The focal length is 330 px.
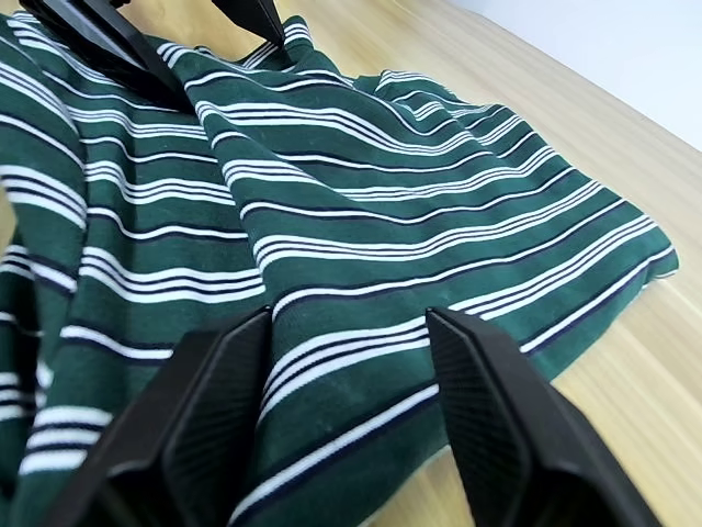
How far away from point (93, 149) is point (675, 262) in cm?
30.5

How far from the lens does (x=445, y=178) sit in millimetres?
207

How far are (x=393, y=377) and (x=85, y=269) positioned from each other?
10.9 centimetres

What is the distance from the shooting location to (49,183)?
12.2cm

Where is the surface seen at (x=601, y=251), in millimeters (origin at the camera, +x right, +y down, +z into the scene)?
(140, -17, 186)

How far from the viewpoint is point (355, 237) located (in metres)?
0.14

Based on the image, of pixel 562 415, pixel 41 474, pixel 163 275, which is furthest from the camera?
pixel 163 275

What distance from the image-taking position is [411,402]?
101 millimetres

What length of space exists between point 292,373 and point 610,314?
0.523 feet

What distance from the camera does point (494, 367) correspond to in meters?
0.06

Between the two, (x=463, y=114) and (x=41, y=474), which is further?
(x=463, y=114)

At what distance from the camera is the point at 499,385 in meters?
0.06

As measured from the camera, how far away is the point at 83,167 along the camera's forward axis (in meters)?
0.14

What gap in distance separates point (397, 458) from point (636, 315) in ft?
0.52

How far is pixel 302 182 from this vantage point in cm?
14.3

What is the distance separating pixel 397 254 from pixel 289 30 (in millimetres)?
199

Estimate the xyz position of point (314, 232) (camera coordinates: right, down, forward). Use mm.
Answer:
(-14, -20, 131)

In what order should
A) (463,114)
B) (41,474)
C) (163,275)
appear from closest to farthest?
(41,474), (163,275), (463,114)

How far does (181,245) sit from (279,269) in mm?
44

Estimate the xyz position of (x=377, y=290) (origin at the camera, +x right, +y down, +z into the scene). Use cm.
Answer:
(1.1, 0.3, 13.1)

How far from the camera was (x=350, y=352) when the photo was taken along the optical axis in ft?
0.34

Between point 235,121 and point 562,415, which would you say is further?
point 235,121

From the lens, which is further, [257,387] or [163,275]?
[163,275]
